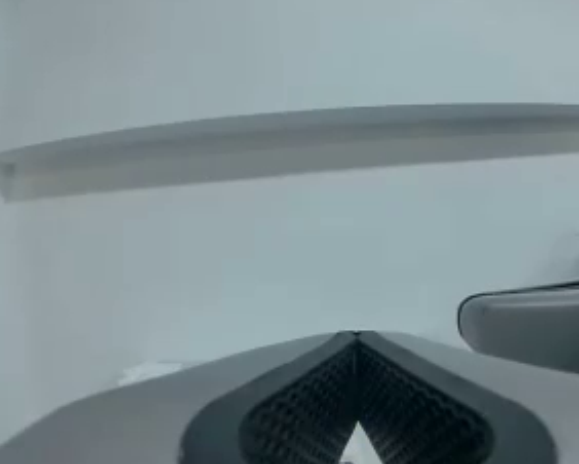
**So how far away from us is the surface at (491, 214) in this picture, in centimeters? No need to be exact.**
About 95 cm

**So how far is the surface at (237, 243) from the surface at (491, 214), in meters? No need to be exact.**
About 0.89 m

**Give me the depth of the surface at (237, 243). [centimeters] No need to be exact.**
About 104 cm

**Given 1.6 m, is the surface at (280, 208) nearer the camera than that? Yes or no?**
Yes

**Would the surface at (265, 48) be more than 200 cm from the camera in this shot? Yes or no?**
No

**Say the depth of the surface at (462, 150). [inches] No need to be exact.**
About 38 in

